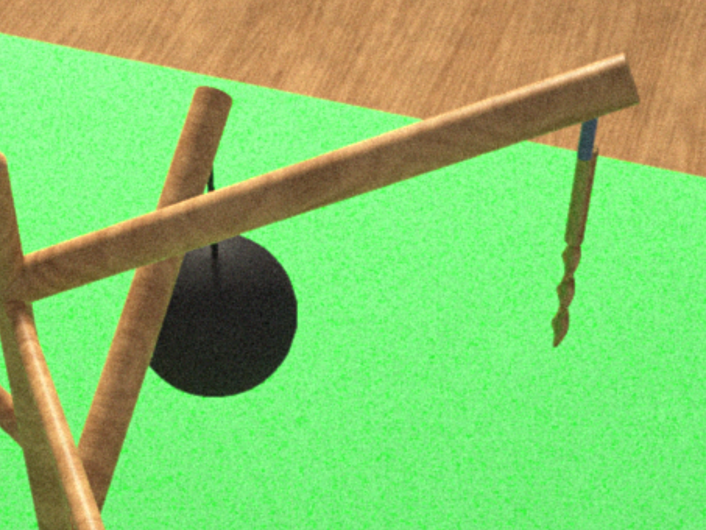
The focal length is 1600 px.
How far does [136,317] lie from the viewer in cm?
51.2

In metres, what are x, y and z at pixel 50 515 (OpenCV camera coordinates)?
(-0.088, 0.073, 0.467)

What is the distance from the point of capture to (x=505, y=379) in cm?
82.6

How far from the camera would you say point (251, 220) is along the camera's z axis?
1.260 ft

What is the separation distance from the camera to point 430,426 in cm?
80.4

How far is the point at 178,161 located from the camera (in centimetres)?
53.1

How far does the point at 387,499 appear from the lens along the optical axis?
77.1cm

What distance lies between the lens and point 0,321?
40.9 cm

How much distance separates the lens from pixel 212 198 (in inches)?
15.21

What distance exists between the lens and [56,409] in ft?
1.16

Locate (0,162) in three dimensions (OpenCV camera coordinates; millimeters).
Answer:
(-83, -24, 375)
